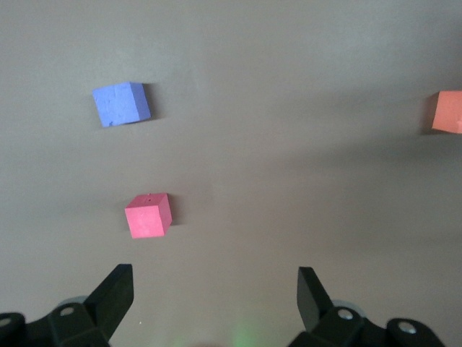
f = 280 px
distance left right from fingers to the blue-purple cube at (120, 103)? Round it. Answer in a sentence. Centering the tool tip on the blue-purple cube at (120, 103) calls for a sideways translation of 0.16 metres to the left.
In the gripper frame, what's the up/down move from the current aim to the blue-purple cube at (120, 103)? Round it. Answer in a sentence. Looking through the wrist camera, the vertical separation between the gripper's forward line and the blue-purple cube at (120, 103) is 0.15 metres up.
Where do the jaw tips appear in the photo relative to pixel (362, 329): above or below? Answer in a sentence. In the photo, the jaw tips are above pixel (362, 329).
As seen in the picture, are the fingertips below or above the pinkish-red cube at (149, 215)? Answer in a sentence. The fingertips appear below the pinkish-red cube at (149, 215) in the picture.
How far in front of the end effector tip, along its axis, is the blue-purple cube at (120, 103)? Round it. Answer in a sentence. Only counting the approach direction, the blue-purple cube at (120, 103) is forward of the fingertip plane by 0.28 metres.
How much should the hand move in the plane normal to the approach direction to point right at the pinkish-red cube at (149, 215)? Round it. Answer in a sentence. In the tool frame, pointing the fingers straight at the pinkish-red cube at (149, 215) calls for a shift of 0.14 metres to the left and 0.03 metres down.
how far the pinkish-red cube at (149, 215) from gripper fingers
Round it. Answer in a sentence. Distance from the claw tips to the pinkish-red cube at (149, 215) is estimated at 0.35 metres.
